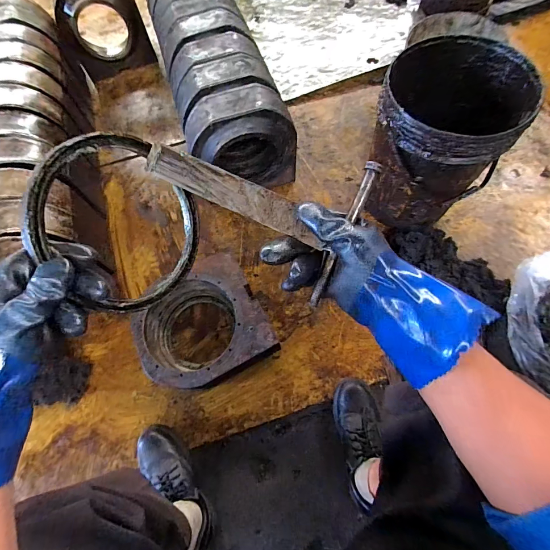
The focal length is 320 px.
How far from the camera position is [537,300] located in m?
0.68

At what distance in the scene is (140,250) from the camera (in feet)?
3.21

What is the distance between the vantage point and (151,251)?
969 millimetres

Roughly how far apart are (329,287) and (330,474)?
1.967 feet

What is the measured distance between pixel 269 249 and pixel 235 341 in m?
0.48

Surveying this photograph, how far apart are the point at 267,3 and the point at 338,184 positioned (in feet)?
3.33

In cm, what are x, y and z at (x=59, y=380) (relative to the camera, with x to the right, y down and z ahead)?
(-55.2, 27.1, 80.4)

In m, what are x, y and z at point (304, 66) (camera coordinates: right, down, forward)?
(0.114, -0.810, 1.238)

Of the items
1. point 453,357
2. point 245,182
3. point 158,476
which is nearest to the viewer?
point 453,357

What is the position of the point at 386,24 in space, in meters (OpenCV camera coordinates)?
(0.427, -0.968, 1.239)

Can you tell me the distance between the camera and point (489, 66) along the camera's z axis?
72.1 centimetres

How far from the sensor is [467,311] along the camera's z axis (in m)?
0.27

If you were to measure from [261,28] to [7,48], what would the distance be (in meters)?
0.92

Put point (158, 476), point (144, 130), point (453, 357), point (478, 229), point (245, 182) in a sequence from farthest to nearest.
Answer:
1. point (144, 130)
2. point (478, 229)
3. point (158, 476)
4. point (245, 182)
5. point (453, 357)

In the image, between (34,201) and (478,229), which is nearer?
(34,201)

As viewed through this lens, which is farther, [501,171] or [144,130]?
[144,130]

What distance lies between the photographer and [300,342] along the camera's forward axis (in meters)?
0.85

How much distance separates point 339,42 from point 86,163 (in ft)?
3.48

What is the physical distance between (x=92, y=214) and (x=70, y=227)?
195 mm

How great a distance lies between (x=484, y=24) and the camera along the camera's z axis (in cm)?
98.5

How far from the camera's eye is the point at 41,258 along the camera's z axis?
29.4 centimetres

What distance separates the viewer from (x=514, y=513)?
0.27 m

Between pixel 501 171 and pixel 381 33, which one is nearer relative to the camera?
pixel 501 171
